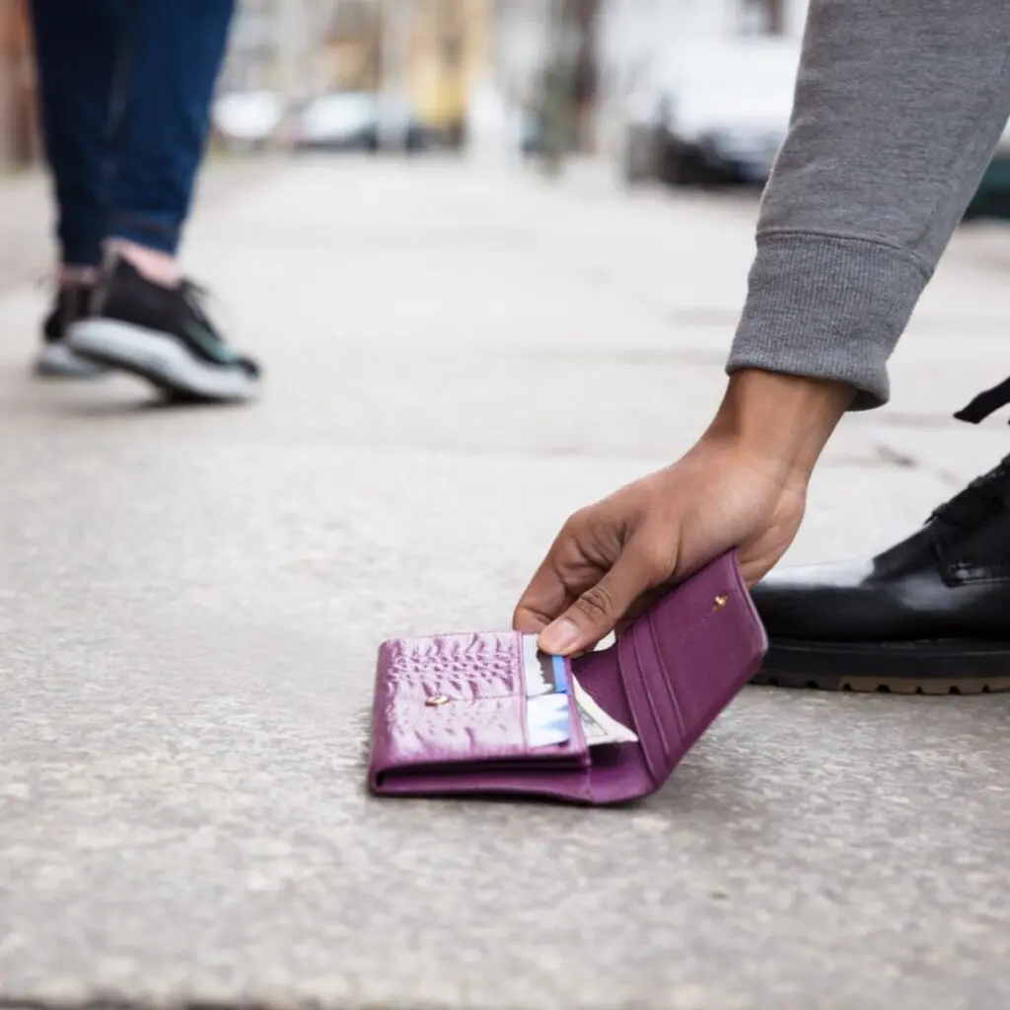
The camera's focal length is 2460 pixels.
The z-distance from the camera to the black sneaker at pixel 162,339 is 2.70m.
From the image, the width of the black sneaker at pixel 162,339 is estimated at 0.12m.
The distance from the camera to the shoe sole at pixel 159,362 is 2.70m.
